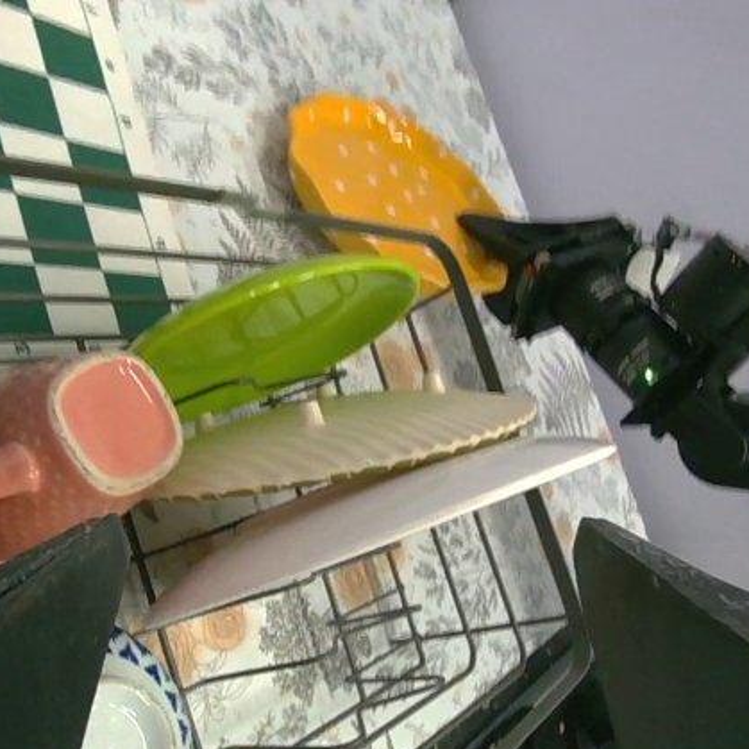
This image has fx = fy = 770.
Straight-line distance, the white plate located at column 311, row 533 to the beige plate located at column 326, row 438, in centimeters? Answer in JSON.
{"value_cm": 3.7}

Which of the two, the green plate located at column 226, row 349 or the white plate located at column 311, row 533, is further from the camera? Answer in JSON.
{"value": "green plate"}

